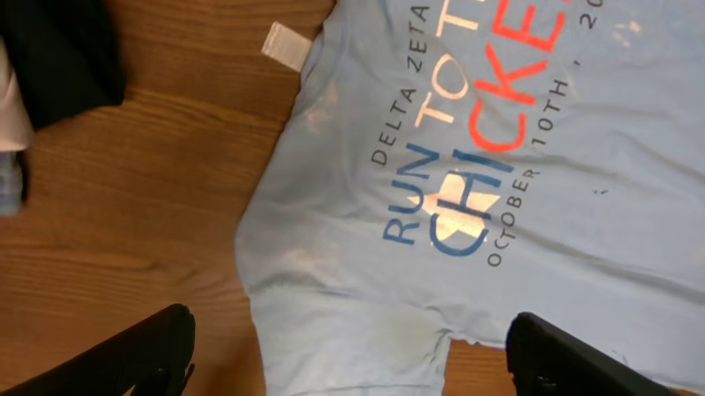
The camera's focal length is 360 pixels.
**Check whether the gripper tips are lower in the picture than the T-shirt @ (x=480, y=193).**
Yes.

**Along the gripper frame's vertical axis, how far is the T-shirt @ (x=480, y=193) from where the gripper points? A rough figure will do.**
In the gripper's own frame, the vertical correction needed to align with the T-shirt @ (x=480, y=193) is 3 inches down.

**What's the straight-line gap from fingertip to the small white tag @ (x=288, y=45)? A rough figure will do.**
Close to 10 inches.

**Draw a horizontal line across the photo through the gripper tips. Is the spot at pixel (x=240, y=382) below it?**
Yes.

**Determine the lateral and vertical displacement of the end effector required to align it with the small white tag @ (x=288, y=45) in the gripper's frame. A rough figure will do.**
Move the gripper 2 inches to the left and 2 inches up.

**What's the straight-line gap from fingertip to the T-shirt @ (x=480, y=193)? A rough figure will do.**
Close to 11 inches.

